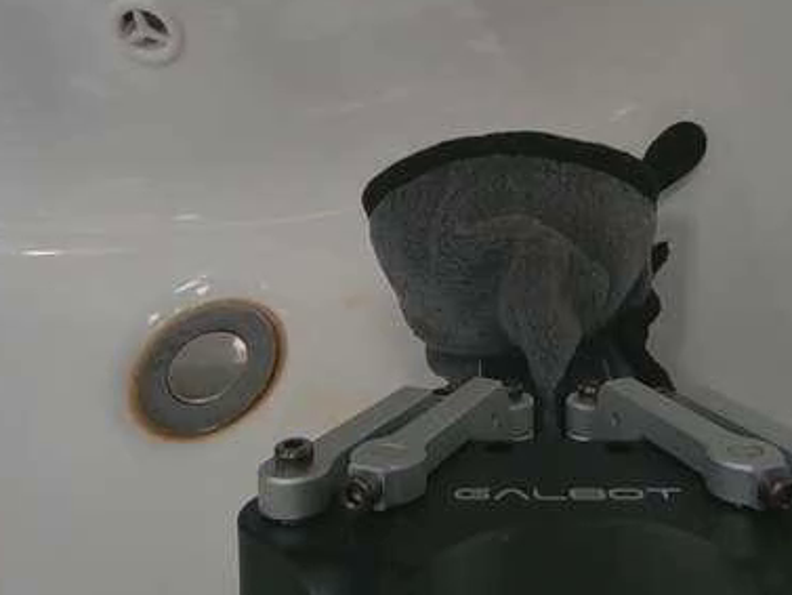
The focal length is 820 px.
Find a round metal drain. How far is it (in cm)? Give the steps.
Location: (211, 362)
Edge pixels: (150, 423), (264, 309)
Apparent size = √((264 − 150)² + (423 − 309)²) = 161 px
Physical size ≈ 6.1 cm
Distance from the camera = focal length × physical size / apparent size = 820 × 6.1 / 161 = 31.1 cm
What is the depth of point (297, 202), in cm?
34.9
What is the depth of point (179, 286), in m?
0.352
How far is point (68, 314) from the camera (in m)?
0.349
